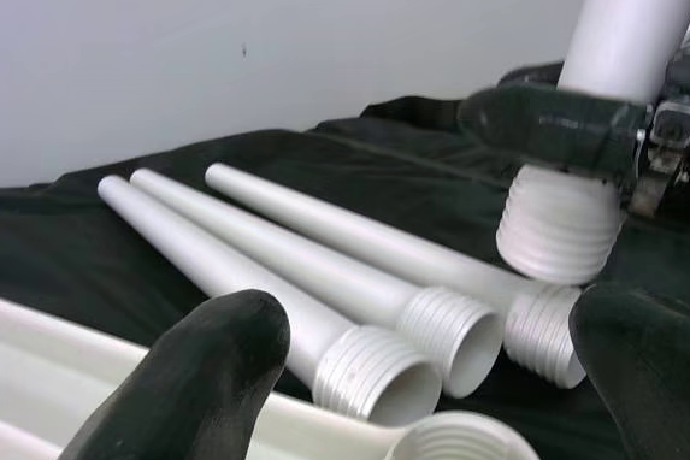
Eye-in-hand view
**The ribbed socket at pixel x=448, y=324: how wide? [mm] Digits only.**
51

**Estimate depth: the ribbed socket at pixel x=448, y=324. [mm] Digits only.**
228

